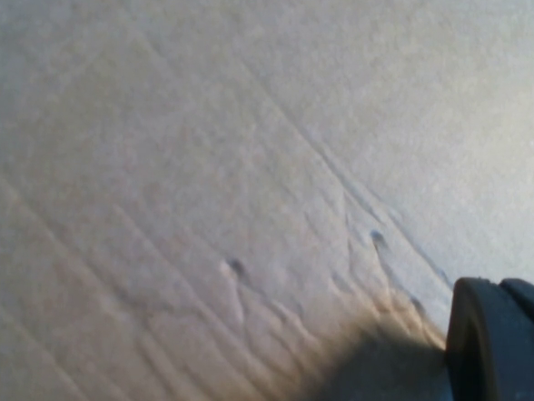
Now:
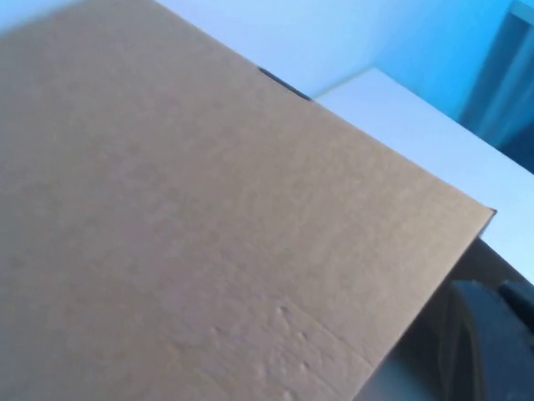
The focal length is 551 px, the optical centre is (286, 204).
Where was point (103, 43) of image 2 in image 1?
out of view
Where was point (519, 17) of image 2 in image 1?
out of view
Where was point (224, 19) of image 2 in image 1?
out of view
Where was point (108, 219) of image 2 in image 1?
out of view
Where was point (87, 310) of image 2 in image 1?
out of view
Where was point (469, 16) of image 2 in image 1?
out of view
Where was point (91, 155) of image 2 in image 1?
out of view
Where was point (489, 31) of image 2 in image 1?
out of view
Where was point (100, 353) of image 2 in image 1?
out of view
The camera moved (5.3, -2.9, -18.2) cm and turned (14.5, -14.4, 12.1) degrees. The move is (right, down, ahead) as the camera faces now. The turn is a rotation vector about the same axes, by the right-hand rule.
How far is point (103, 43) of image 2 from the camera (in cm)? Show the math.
Same point in image 1: out of view, so can't triangulate
Estimated depth: about 41.5 cm
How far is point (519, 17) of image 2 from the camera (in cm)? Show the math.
Same point in image 1: out of view, so can't triangulate
Estimated depth: about 116.1 cm
